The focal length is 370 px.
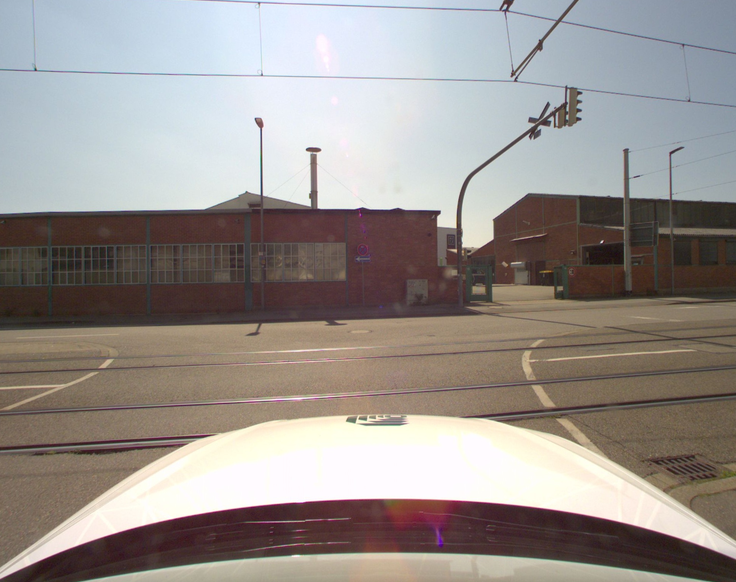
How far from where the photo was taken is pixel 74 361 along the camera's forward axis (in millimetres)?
7461

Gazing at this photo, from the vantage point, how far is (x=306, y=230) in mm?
19303

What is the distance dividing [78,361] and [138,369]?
6.70 feet

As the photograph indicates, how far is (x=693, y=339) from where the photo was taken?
7982 millimetres

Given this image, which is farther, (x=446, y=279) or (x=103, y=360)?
(x=446, y=279)

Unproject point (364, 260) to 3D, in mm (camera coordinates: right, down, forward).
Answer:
(-192, -1619, 19385)

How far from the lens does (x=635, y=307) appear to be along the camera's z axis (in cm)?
1823

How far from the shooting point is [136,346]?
9239 mm

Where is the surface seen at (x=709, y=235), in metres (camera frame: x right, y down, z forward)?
(23.08, -3.76, 24.71)

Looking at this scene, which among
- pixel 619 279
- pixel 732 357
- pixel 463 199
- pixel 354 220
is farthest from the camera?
pixel 619 279

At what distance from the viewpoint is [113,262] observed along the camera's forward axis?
19005 millimetres

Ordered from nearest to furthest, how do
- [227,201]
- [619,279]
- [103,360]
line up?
1. [103,360]
2. [619,279]
3. [227,201]

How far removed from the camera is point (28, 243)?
19.1 meters

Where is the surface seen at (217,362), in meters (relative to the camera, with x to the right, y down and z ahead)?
(-2.83, 1.32, 7.09)

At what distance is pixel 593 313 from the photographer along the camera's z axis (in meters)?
15.2

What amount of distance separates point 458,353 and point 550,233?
99.9 ft

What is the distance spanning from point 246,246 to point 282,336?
996 centimetres

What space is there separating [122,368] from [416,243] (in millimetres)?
15584

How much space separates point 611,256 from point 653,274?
10107mm

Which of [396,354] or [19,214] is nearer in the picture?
[396,354]

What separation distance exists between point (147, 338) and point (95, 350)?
2.30m

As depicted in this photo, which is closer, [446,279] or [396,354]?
[396,354]

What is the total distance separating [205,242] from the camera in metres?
19.0
